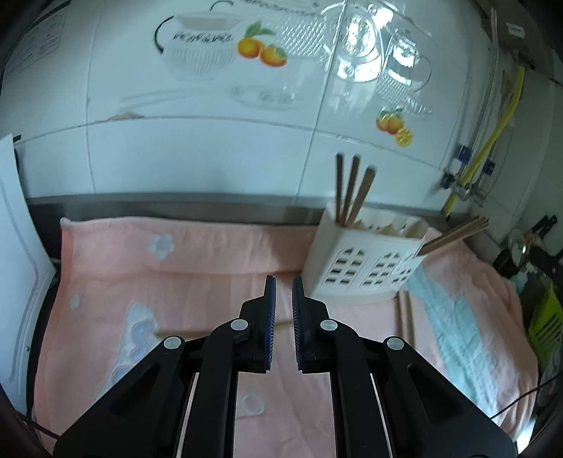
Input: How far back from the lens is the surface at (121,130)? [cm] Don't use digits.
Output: twenty centimetres
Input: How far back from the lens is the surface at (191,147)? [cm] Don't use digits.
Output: twenty-five centimetres
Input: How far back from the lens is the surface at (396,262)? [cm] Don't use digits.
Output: twenty-eight centimetres
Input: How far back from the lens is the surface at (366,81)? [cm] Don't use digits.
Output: twenty-five centimetres
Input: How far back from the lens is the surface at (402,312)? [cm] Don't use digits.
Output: thirty-three centimetres
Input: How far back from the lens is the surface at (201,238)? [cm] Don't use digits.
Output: twenty-nine centimetres
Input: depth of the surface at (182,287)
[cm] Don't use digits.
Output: twenty-eight centimetres
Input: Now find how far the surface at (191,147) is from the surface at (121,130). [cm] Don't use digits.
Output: eleven centimetres
